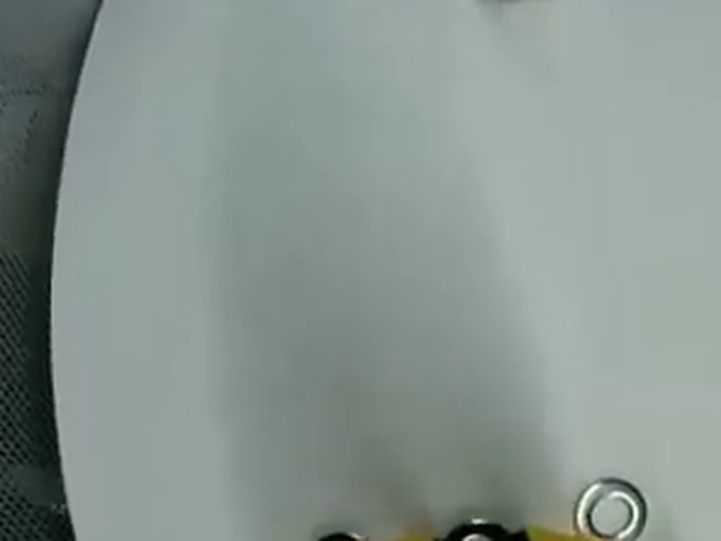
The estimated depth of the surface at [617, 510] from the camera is 11.1 cm.
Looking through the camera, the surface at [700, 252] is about 12.9 cm away.
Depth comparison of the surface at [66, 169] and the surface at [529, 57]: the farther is the surface at [66, 169].
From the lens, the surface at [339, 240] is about 15.5 cm away.
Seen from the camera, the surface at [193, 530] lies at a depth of 13.4 cm.
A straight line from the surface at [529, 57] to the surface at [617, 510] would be 15.0 cm long.
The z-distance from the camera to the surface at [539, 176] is 14.8 cm.
